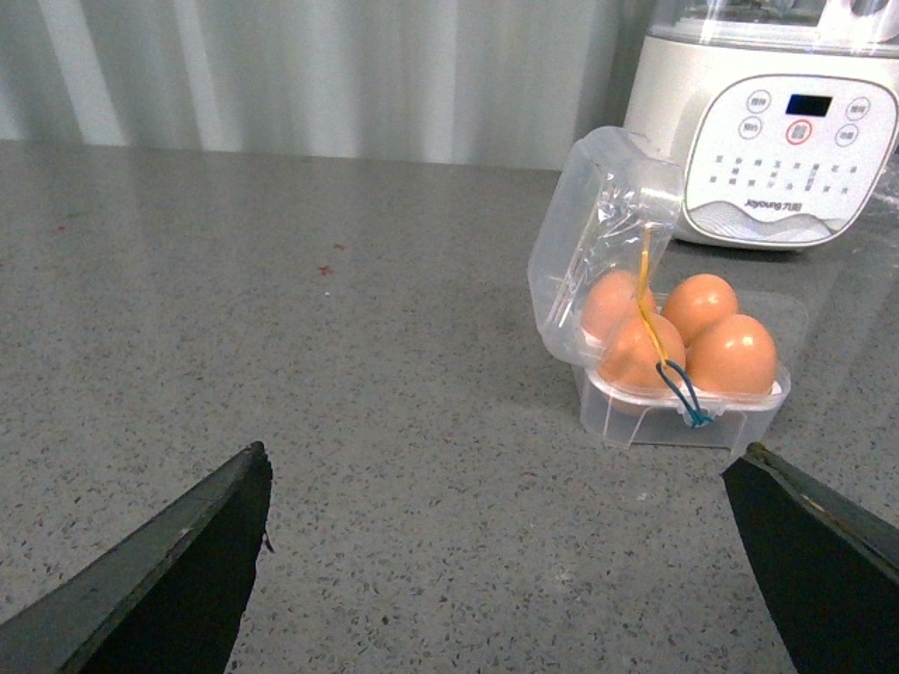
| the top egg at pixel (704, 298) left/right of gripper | Right |
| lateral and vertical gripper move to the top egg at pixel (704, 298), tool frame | 12.8 cm right; 5.8 cm down |
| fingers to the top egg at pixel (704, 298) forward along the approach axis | 19.4 cm |
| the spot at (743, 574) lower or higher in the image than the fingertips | Lower |
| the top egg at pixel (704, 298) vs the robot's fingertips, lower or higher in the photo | Higher |
